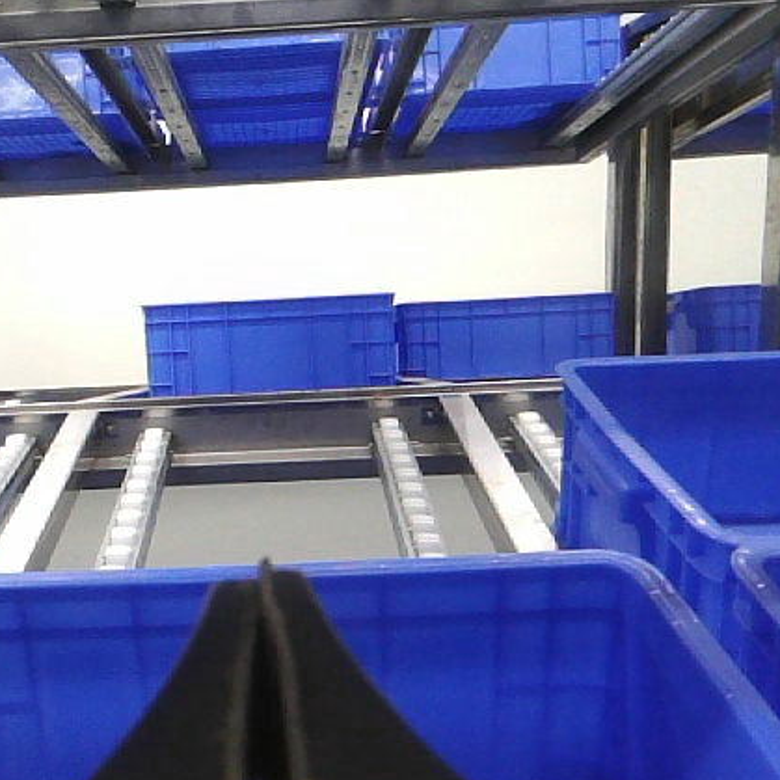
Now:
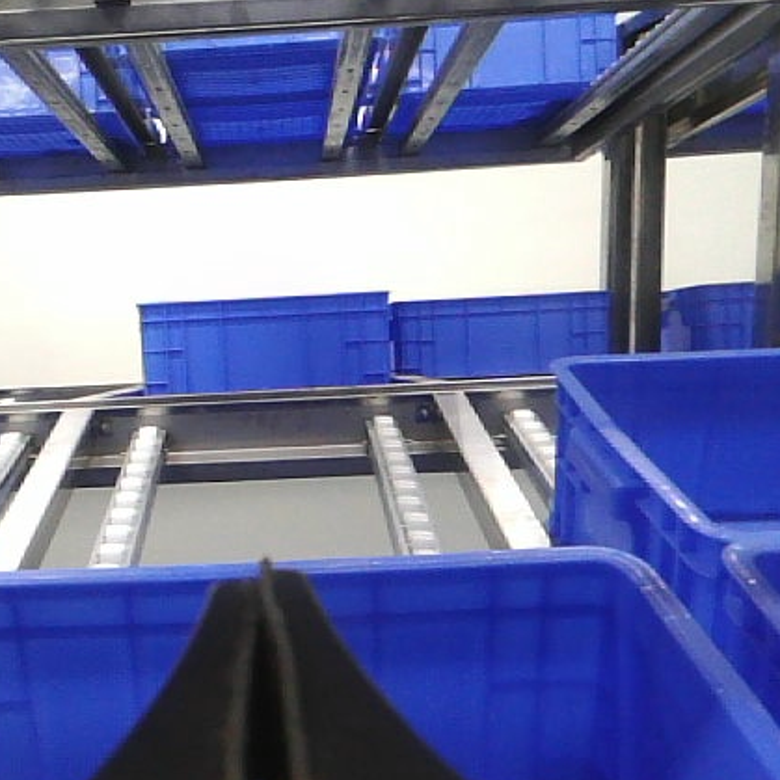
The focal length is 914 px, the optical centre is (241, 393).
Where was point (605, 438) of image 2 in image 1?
[612, 441]
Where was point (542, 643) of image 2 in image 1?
[550, 646]
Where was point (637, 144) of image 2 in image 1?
[642, 145]
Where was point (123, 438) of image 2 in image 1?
[129, 440]
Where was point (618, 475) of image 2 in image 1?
[625, 478]
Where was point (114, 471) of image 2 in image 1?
[120, 473]
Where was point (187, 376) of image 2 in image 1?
[192, 378]
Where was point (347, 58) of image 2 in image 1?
[351, 60]
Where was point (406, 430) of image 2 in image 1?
[412, 433]
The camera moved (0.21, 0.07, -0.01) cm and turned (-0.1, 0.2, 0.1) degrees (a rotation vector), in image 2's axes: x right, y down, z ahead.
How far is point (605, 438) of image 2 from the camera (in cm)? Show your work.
In image 1: (612, 441)
Lens distortion: small
Corrected for the turn = (612, 441) rotated by (0.1, -0.2, -0.1) degrees = (608, 439)
Parallax in x = 608 - 605 = 3 px, too small to triangulate
Estimated depth ≈ 66.5 cm
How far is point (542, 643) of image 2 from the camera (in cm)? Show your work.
In image 1: (550, 646)
Lens distortion: small
Corrected for the turn = (550, 646) rotated by (0.1, -0.2, -0.1) degrees = (547, 643)
Parallax in x = 547 - 542 = 5 px, too small to triangulate
Estimated depth ≈ 52.0 cm
